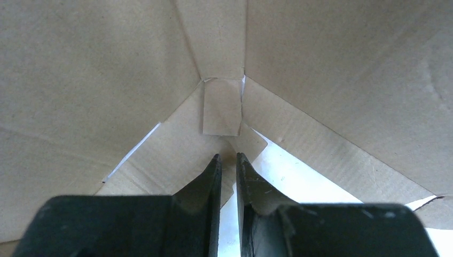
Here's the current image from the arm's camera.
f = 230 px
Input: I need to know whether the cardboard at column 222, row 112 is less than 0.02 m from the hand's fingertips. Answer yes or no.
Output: no
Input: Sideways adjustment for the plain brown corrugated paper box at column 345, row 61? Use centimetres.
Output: right by 4.3 cm
